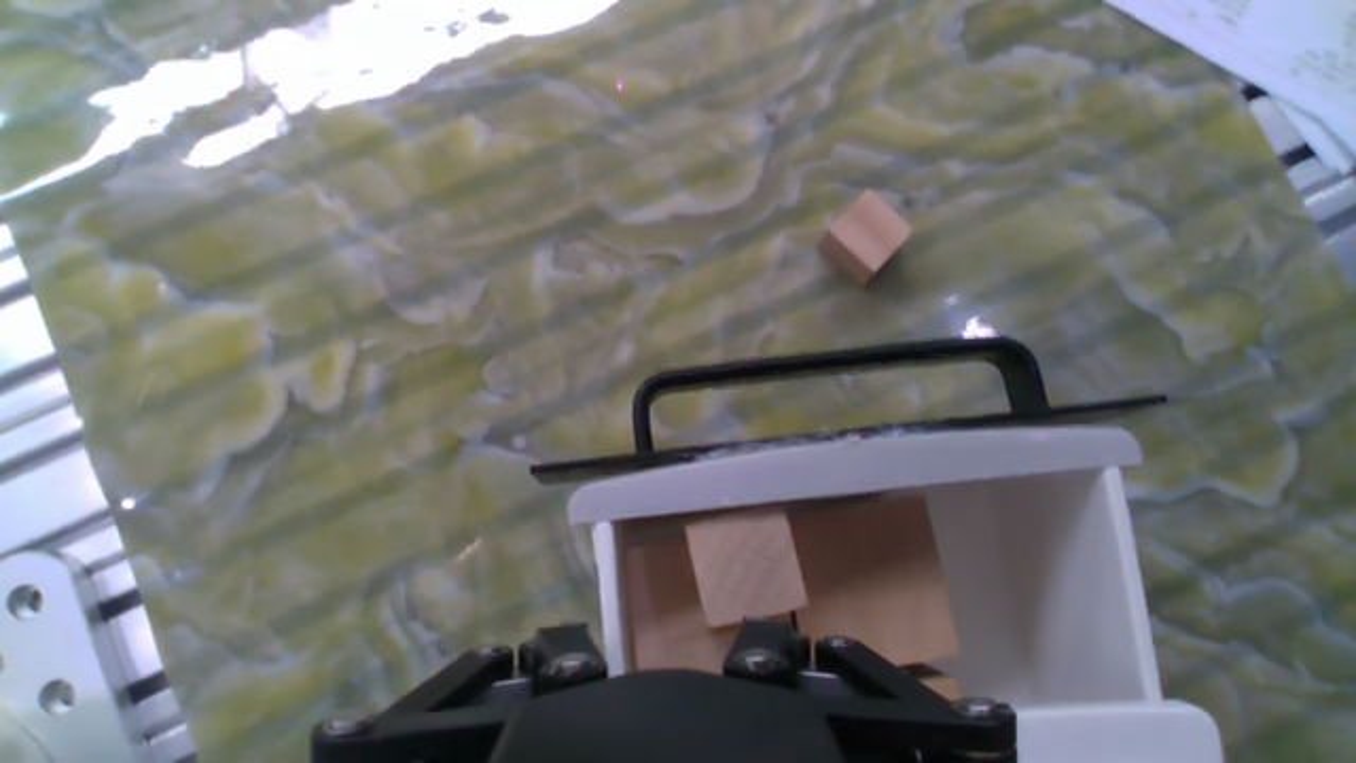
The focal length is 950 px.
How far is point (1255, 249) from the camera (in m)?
0.494
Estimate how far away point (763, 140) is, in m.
0.493
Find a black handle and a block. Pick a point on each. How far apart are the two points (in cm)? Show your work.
Black handle: pixel (1001, 350), depth ~ 34.3 cm
Block: pixel (869, 234), depth ~ 45.7 cm
Offset across the image ~ 6.3 cm
Depth offset = 45.7 - 34.3 = 11.4 cm
Straight-line distance = sqrt(offset across the image**2 + depth offset**2) = sqrt(6.3**2 + 11.4**2) = 13.0 cm
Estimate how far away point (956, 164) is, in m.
0.495
